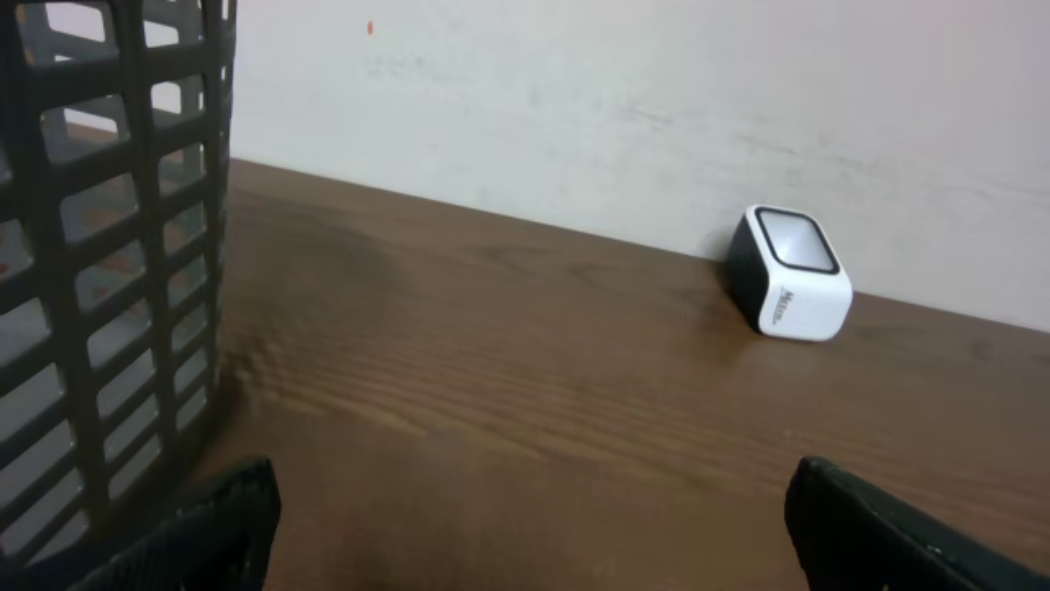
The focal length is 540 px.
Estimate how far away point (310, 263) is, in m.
0.449
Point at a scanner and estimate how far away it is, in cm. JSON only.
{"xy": [791, 273], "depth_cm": 48.1}
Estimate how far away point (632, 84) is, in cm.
55.0
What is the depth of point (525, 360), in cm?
39.5
